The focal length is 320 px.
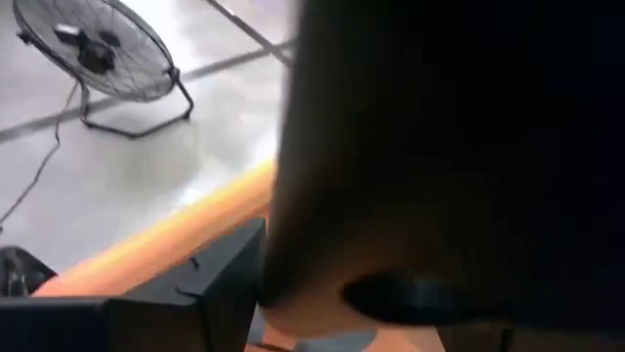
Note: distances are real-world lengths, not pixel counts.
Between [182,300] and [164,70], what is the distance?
5.368ft

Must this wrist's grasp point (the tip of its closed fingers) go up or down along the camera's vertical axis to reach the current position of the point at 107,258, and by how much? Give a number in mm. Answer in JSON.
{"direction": "down", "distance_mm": 32}

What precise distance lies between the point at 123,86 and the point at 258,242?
1.817 metres

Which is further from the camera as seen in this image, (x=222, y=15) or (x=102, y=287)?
(x=222, y=15)

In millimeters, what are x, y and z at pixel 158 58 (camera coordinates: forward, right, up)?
(1395, -695, 537)

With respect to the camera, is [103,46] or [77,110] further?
[77,110]

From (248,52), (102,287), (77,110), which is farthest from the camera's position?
(248,52)

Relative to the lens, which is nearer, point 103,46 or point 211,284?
point 211,284

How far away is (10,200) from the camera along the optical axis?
1330 millimetres

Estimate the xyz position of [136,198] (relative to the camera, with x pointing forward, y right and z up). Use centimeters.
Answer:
(144.4, -82.2, -8.6)

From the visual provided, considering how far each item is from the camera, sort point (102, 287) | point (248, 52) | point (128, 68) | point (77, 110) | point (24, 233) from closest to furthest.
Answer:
point (102, 287) < point (24, 233) < point (128, 68) < point (77, 110) < point (248, 52)

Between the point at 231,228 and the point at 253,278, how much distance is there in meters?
0.170

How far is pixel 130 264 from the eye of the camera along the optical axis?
200 millimetres

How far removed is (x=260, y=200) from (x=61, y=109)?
202.3 centimetres

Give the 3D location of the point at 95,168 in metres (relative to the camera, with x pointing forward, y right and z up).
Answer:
(1.510, -1.060, 0.051)

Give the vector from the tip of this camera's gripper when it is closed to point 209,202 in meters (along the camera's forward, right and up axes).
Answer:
(0.125, -0.089, 0.001)

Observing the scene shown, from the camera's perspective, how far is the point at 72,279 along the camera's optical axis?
0.614 feet

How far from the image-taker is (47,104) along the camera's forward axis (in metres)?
1.715

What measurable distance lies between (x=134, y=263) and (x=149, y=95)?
1.644 metres

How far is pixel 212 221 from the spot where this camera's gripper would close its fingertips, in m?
0.151

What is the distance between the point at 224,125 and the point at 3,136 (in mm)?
1051

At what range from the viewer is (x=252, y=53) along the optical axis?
2.331 metres

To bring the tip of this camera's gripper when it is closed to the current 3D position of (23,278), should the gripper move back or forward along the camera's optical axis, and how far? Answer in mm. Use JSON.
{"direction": "forward", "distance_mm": 106}

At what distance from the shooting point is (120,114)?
176.7 cm

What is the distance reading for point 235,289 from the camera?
0.073m

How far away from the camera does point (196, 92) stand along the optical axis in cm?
198.0

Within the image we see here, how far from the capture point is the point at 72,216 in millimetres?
1328
